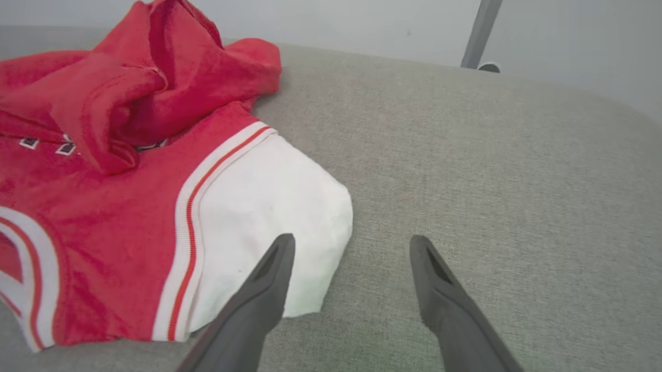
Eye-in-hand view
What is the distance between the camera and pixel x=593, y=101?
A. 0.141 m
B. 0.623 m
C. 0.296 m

C

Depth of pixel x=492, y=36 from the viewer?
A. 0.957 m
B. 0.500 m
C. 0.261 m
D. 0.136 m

B

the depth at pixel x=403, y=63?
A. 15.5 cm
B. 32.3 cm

B

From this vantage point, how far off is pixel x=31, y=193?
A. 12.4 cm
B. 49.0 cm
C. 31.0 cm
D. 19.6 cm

D

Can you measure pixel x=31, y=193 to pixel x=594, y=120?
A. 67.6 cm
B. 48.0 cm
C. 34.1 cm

B

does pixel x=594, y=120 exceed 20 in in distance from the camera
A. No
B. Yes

A

